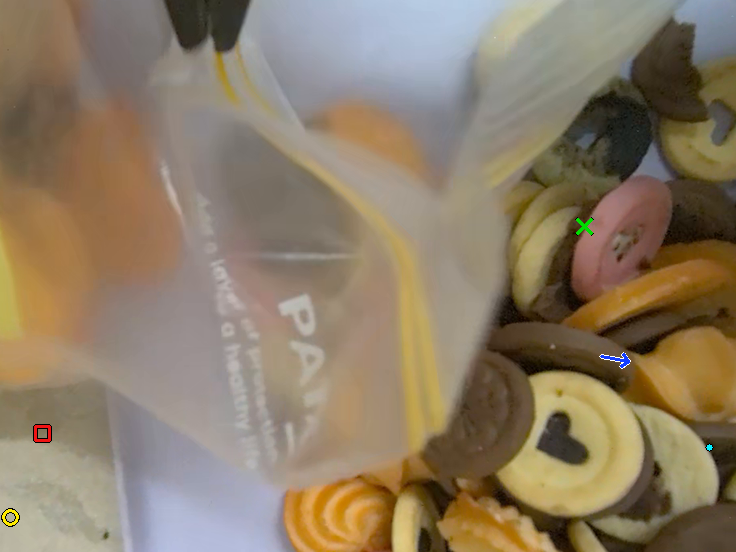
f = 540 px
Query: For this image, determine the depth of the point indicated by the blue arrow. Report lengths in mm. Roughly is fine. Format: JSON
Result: {"result_mm": 140}
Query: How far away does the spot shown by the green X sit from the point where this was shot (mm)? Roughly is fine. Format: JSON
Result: {"result_mm": 158}
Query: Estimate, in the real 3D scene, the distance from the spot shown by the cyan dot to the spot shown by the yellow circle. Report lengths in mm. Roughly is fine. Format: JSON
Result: {"result_mm": 211}
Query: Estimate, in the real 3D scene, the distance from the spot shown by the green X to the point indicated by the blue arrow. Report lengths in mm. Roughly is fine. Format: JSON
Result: {"result_mm": 34}
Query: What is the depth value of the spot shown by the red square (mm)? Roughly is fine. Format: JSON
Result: {"result_mm": 167}
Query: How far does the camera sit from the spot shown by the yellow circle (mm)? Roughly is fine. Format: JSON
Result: {"result_mm": 168}
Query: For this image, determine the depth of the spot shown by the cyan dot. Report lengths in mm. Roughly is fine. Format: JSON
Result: {"result_mm": 150}
